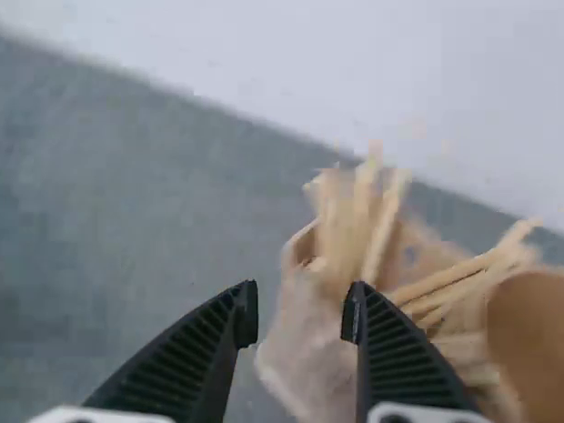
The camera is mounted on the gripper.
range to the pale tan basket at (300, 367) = 250 mm
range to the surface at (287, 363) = 268 mm
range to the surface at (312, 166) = 414 mm
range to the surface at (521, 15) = 313 mm
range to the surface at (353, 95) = 423 mm
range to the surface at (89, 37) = 469 mm
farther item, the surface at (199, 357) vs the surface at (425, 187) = The surface at (425, 187)
